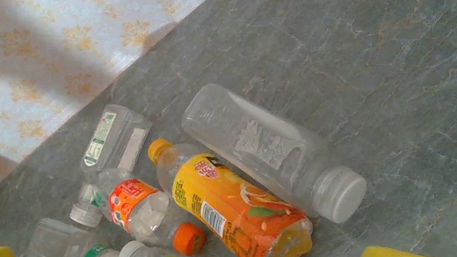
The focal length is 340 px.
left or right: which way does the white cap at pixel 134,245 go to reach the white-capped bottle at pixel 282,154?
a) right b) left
a

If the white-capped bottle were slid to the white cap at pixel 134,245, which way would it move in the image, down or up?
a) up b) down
b

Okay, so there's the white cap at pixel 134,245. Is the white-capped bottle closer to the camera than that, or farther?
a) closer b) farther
a

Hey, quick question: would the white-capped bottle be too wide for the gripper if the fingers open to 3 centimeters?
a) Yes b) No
a

